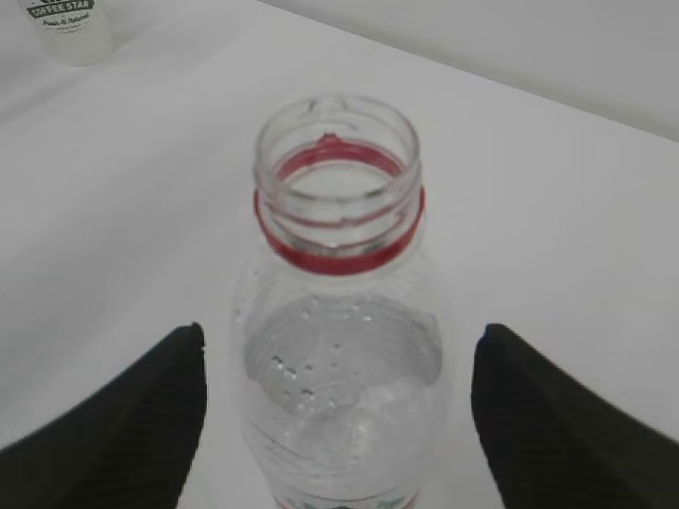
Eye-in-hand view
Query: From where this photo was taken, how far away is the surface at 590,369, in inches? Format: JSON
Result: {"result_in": 11.8}
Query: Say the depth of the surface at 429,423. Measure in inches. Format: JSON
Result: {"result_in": 11.1}
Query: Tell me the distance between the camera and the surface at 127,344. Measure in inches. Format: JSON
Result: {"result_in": 12.4}
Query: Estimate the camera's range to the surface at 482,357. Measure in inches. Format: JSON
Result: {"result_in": 4.4}
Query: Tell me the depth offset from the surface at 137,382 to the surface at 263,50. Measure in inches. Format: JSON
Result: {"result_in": 17.1}
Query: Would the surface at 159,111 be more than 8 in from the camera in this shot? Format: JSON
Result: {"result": true}
